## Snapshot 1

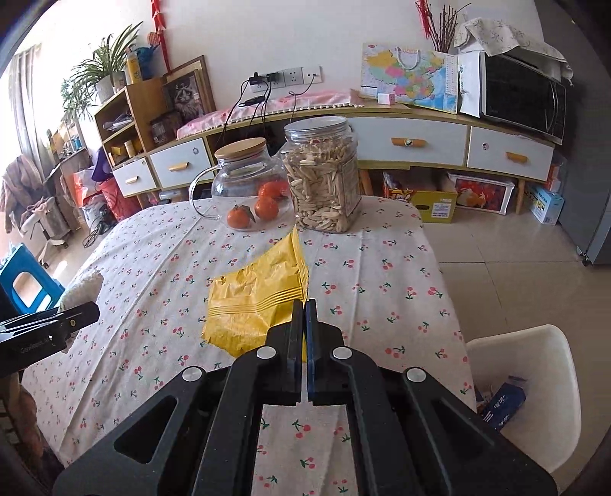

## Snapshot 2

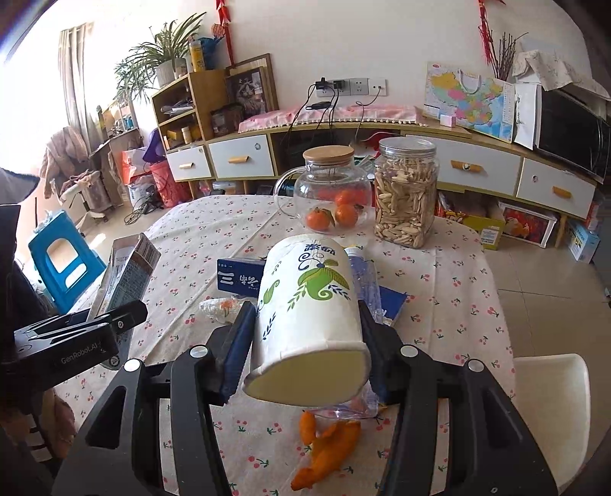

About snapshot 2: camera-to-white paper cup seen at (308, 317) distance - 8.4 cm
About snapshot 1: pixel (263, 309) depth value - 14.5 cm
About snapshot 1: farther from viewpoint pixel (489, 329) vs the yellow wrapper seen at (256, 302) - Pixel (489, 329)
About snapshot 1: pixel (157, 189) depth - 108.5 cm
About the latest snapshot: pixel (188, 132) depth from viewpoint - 115.4 cm
